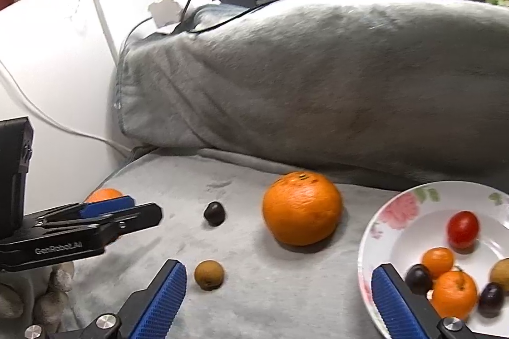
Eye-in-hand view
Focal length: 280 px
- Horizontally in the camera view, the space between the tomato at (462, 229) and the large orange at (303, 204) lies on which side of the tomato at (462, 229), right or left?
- left
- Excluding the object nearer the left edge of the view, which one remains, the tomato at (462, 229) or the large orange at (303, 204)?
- the tomato
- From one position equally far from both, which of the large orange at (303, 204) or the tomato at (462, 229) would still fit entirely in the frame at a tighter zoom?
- the tomato
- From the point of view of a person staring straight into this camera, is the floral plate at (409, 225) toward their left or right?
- left
